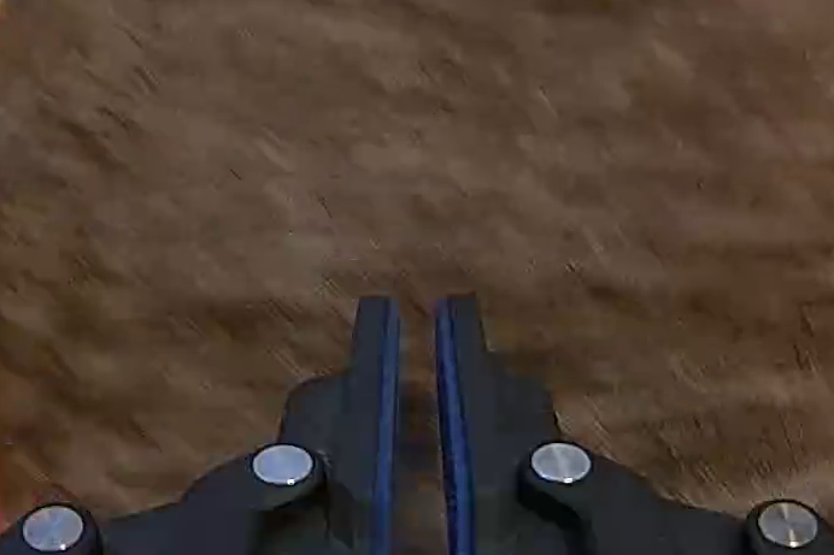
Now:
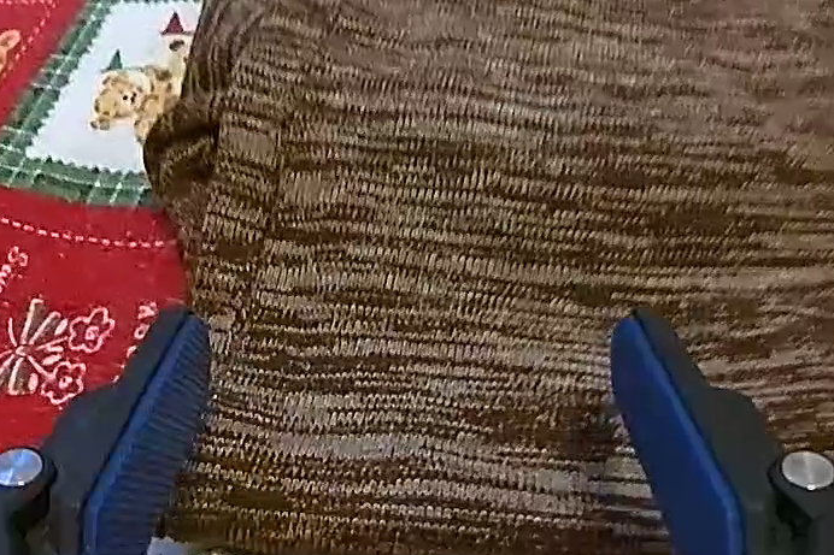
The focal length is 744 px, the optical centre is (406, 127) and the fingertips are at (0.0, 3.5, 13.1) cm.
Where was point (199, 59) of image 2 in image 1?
out of view
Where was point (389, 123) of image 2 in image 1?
[170, 278]
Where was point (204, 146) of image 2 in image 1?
out of view
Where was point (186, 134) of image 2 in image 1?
out of view
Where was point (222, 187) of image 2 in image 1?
[3, 360]
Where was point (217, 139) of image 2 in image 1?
out of view
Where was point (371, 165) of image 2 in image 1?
[156, 326]
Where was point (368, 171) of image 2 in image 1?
[153, 333]
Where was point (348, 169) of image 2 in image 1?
[133, 331]
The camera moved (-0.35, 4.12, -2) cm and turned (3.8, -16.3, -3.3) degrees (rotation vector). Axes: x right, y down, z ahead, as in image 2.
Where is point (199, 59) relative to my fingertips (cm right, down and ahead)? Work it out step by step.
Match in image 1: out of view, so can't triangulate
Depth ≈ 19.3 cm
Right of the camera = (x - centre x) × depth / focal length = (199 - 406) × 19.3 / 744 = -5.4 cm
Down from the camera = (y - centre y) × depth / focal length = (59 - 127) × 19.3 / 744 = -1.8 cm
From the fingertips = (right, down, depth) - fingertips = (-5.4, -1.8, 19.3) - (0.0, 3.5, 13.1) = (-5.4, -5.3, 6.2) cm
If I closed now, would that point be between the fingertips? no
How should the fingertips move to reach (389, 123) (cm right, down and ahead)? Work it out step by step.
Match in image 1: (170, 278)
Lens distortion: small
With the camera's turn undone = (170, 278) rotated by (-3.8, 16.3, 3.3) degrees = (378, 314)
Disparity in y = 314 - 123 = 191 px
Pixels from centre = 314 - 127 = 187 px
Depth = (focal length × move down - pixels from centre × move ahead) / disparity = (744 × 4.12 - 187 × (-2)) / 191 = (3065.28 - (-374)) / 191 = 3439.28 / 191 = 18.0 cm
Right of the camera = (x - centre x) × depth / focal length = (389 - 406) × 18.0 / 744 = -0.4 cm
Down from the camera = (y - centre y) × depth / focal length = (123 - 127) × 18.0 / 744 = -0.1 cm
From the fingertips = (right, down, depth) - fingertips = (-0.4, -0.1, 18.0) - (0.0, 3.5, 13.1) = (-0.4, -3.6, 4.9) cm
If I closed now, would that point be between the fingertips? no
